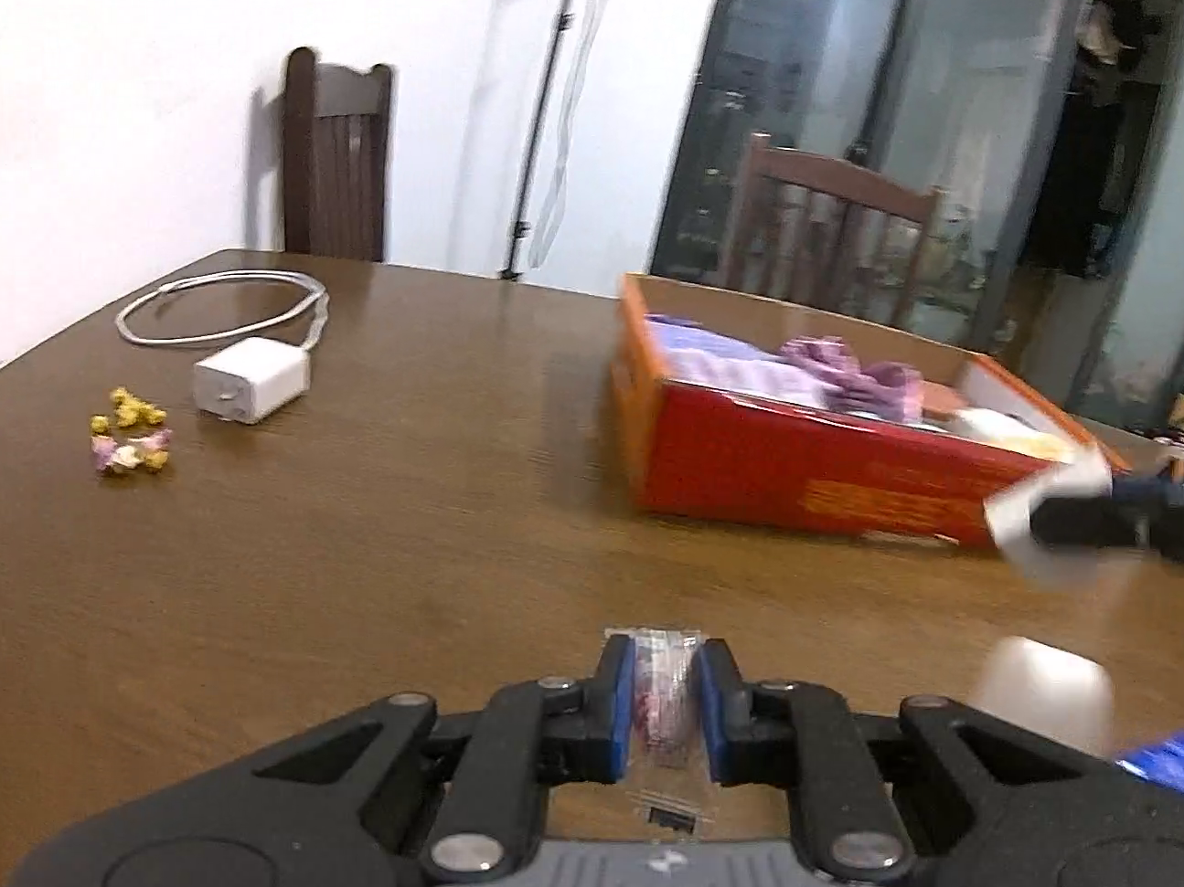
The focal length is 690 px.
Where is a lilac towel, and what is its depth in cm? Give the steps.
Pixel: (873, 389)
Endpoints: (779, 351), (907, 402)
Size in pixels = sqrt((907 - 779)^2 + (402 - 351)^2) = 138 px
Real size ≈ 10.1 cm
Distance from the camera = focal length * real size / size in pixels = 690 * 10.1 / 138 = 50.5 cm
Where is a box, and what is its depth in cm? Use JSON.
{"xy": [700, 451], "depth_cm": 32.7}
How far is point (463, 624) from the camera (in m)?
0.247
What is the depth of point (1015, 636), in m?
0.321
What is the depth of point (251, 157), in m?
0.620
